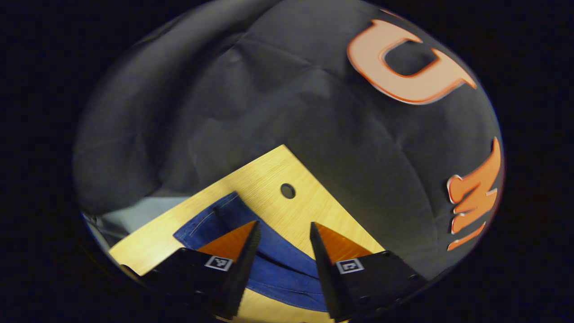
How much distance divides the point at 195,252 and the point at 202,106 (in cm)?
55.5

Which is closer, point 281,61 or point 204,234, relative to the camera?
point 204,234

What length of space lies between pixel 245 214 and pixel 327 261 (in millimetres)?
297

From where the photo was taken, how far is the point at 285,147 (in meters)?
0.568

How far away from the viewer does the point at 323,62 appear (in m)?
0.299

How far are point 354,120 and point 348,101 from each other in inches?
2.38

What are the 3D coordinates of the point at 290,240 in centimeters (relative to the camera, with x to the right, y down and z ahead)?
(0.9, 25.0, 34.6)

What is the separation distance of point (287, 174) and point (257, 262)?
0.333 m

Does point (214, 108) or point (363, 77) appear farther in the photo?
point (214, 108)

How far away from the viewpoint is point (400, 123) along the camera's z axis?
0.251 meters

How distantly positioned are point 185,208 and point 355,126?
48.8cm

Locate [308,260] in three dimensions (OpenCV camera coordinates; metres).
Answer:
(0.062, 0.331, 0.323)

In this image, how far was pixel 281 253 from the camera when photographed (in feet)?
0.999

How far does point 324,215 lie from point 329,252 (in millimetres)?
421

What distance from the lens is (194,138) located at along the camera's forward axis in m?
0.541

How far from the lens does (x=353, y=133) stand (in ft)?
1.190

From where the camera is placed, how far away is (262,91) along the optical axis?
0.429 meters

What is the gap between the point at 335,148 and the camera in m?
0.429

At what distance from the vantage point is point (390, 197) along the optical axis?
0.357 meters

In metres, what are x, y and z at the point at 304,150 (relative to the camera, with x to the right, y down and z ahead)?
(0.063, -0.044, 0.519)

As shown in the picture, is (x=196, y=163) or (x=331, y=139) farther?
(x=196, y=163)

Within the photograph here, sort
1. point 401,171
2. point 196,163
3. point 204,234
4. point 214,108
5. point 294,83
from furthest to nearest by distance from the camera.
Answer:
point 196,163 > point 214,108 > point 294,83 > point 401,171 > point 204,234

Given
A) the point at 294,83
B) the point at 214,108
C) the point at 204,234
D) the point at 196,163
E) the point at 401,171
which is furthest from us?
the point at 196,163
